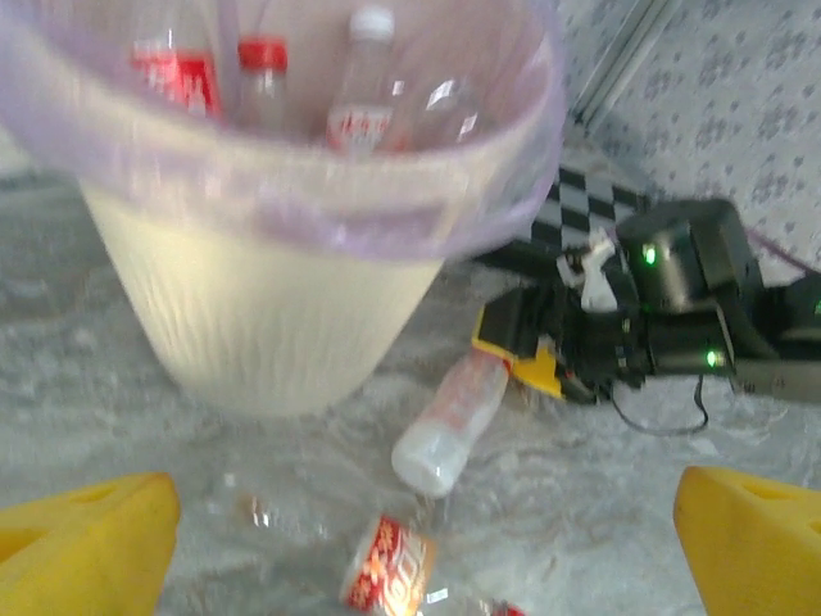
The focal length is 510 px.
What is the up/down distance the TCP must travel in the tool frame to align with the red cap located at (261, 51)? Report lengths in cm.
Up by 8 cm
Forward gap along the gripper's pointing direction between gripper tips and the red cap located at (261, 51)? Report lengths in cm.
28 cm
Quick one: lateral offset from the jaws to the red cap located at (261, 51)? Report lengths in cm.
Left by 10 cm
